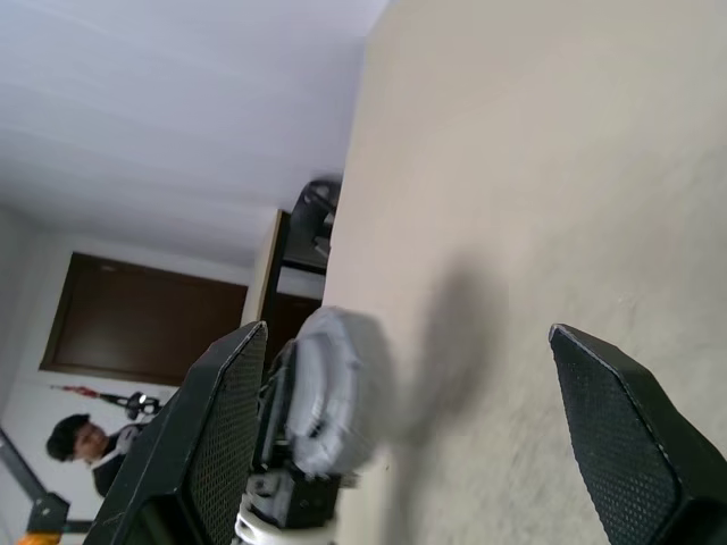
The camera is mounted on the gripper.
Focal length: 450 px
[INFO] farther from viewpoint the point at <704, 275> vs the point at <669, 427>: the point at <704, 275>
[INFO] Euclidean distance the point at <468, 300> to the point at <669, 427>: 8.1 inches
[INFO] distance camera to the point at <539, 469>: 7.5 inches
